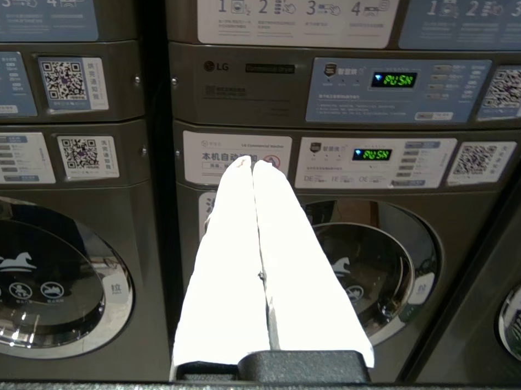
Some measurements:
quick one: in the image, would the QR code label at 87,151 go down or up to get to the white instruction label at 322,20?
=> Up
For a robot that picked up the white instruction label at 322,20, which way would it carry it to reach the QR sticker, left or right in the frame?
=> Left
Taking the white instruction label at 322,20 as the fixed target, in which direction, right or left, must the QR code label at 87,151 travel within the frame?
=> Right
Compared to the QR sticker, is the QR code label at 87,151 down or up on screen?
=> Down
is a 20 cm opening between the fingers wide enough for the QR code label at 87,151? Reply YES or NO.
=> YES
Is the QR sticker narrower than a width of 4 cm? Reply YES or NO.
=> NO
